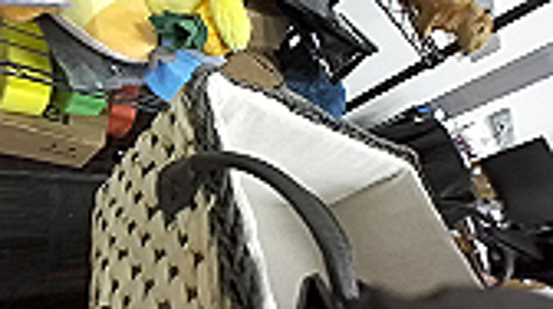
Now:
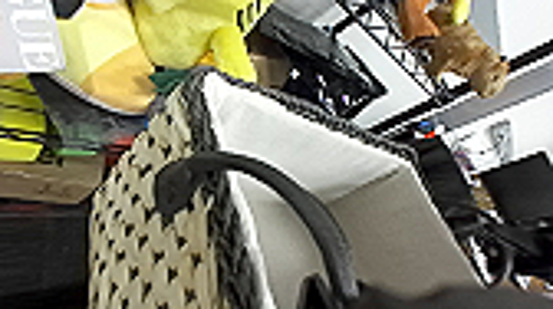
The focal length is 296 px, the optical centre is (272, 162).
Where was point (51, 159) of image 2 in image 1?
[57, 116]
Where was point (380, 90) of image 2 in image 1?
[371, 48]
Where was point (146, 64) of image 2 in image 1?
[145, 11]
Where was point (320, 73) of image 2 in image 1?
[314, 31]
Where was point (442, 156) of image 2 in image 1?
[441, 137]
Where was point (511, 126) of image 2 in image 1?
[511, 113]
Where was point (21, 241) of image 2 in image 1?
[28, 205]
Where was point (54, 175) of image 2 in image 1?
[60, 133]
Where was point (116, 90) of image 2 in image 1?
[119, 34]
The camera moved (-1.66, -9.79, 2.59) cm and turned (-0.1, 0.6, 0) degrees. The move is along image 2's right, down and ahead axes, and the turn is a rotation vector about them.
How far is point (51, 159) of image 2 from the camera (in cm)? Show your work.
In image 1: (57, 116)
Lens distortion: small
Corrected for the turn = (57, 116) rotated by (0.1, -0.6, 0) degrees = (52, 115)
Disparity in y = 115 − 159 = -44 px
Pixels from centre = 115 − 162 = -47 px
Depth = (focal length × move down − pixels from centre × move ahead) ÷ disparity = (296 × (-9.79) − (-47) × 2.59) ÷ (-44) = (-2897.84 − (-121.73)) ÷ (-44) = -2776.11 ÷ (-44) = 63.1 cm
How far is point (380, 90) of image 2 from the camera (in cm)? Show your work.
In image 1: (371, 48)
Lens distortion: small
Corrected for the turn = (371, 48) rotated by (0.1, -0.6, 0) degrees = (368, 48)
Disparity in y = 48 − 90 = -42 px
Pixels from centre = 48 − 162 = -114 px
Depth = (focal length × move down − pixels from centre × move ahead) ÷ disparity = (296 × (-9.79) − (-114) × 2.59) ÷ (-42) = (-2897.84 − (-295.26)) ÷ (-42) = -2602.58 ÷ (-42) = 62.0 cm
